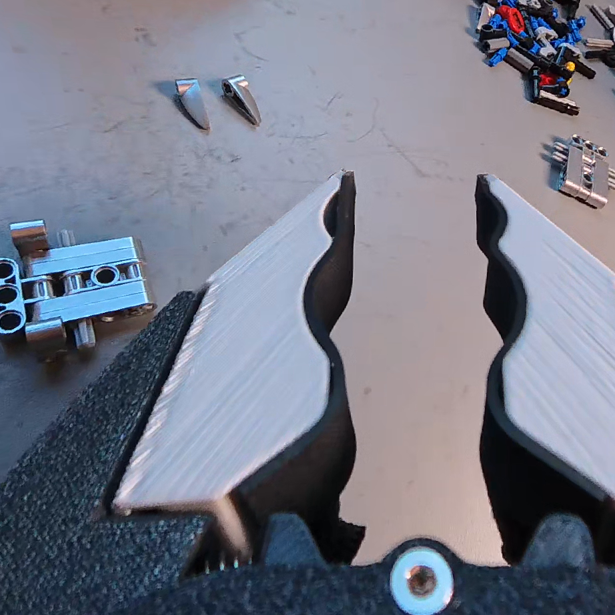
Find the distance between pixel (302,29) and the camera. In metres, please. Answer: 0.253
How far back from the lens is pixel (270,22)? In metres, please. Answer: 0.250
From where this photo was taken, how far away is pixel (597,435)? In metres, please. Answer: 0.066
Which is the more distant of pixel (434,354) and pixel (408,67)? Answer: pixel (408,67)
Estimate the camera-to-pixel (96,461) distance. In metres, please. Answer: 0.077
